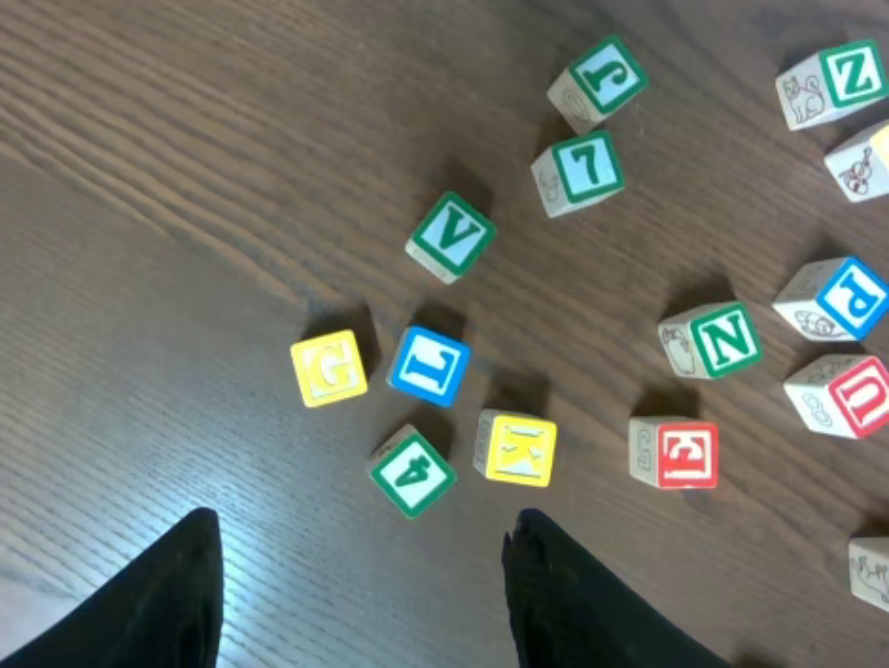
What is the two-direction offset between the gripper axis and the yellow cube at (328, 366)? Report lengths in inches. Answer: 0.6 inches to the left; 2.7 inches down
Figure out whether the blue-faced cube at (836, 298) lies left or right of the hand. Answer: right
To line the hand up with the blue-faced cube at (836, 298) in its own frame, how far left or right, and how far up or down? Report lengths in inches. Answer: 9.0 inches to the right; 1.7 inches down
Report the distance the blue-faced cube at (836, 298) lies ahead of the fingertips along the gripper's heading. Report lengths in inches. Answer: around 7.8 inches
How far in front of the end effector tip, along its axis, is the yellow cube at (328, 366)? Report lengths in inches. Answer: around 6.9 inches
